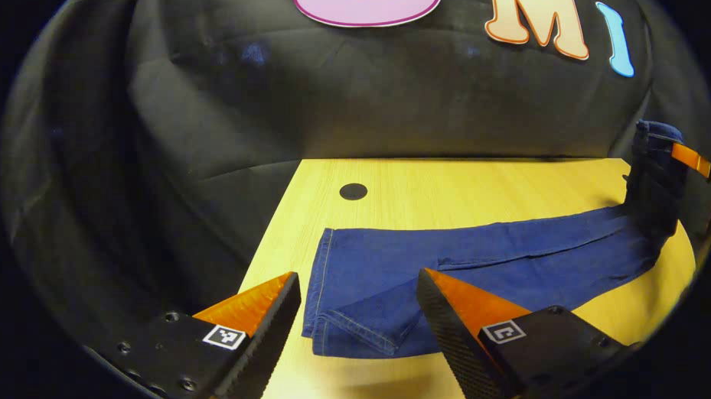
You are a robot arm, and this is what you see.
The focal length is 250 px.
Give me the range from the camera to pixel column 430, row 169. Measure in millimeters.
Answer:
542 millimeters from the camera.
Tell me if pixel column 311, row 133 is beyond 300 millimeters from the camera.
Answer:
Yes
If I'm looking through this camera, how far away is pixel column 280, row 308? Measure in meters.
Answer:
Depth: 0.11 meters.
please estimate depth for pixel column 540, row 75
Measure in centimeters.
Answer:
36 centimeters or so.
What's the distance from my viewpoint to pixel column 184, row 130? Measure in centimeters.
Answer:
45 centimeters from the camera.
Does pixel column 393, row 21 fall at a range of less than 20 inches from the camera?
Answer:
Yes
